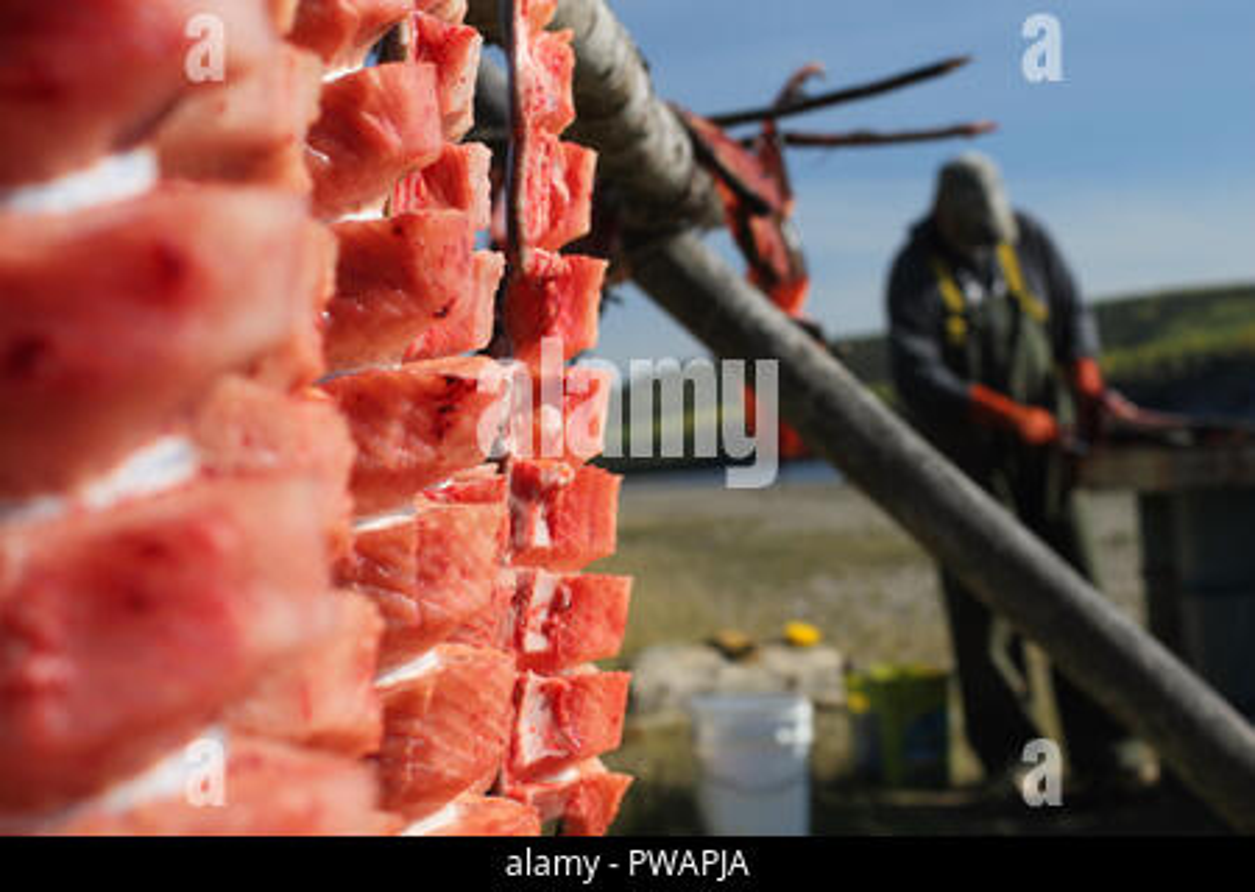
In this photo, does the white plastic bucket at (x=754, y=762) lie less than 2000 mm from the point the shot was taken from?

No

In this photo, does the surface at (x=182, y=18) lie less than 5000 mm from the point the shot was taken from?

Yes

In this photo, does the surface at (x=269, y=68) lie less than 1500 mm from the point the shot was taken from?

No

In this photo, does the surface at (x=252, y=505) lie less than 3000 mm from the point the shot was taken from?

Yes

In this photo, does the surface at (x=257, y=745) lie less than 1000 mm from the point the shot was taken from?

No

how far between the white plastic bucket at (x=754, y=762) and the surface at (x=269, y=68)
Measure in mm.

Somewhere around 3172 mm.

